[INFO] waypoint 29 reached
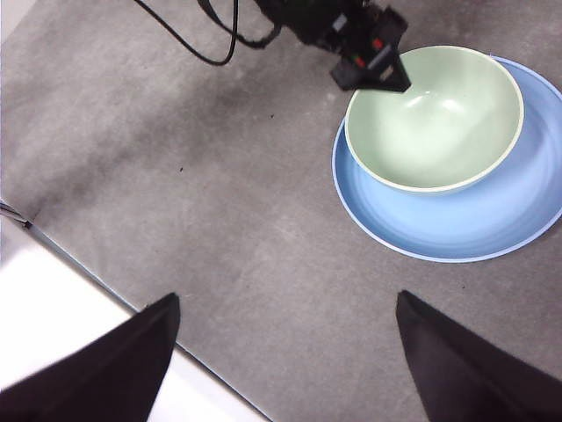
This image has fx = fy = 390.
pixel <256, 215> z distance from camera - 16.1 inches.
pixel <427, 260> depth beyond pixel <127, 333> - 9.8 inches.
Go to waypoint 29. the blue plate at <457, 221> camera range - 13.5 inches.
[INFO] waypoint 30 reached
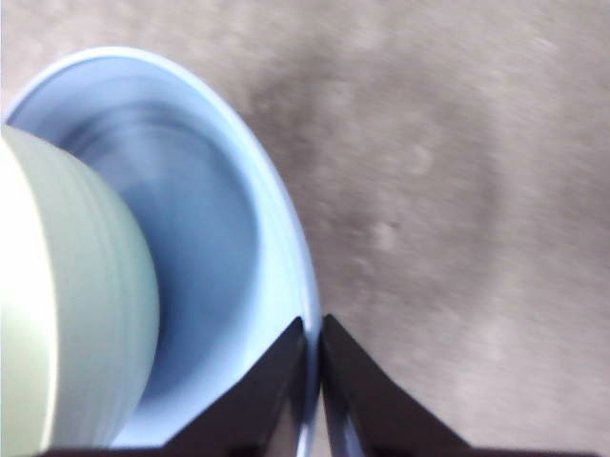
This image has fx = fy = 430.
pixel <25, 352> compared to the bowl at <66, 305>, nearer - The bowl at <66, 305>.
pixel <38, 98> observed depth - 6.6 inches.
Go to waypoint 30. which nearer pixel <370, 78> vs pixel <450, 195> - Pixel <450, 195>.
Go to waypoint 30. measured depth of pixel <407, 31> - 9.4 inches.
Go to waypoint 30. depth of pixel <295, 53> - 10.8 inches.
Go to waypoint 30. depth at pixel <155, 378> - 6.7 inches.
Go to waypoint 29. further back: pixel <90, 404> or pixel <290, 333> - Pixel <290, 333>.
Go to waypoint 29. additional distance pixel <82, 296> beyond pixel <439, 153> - 2.6 inches.
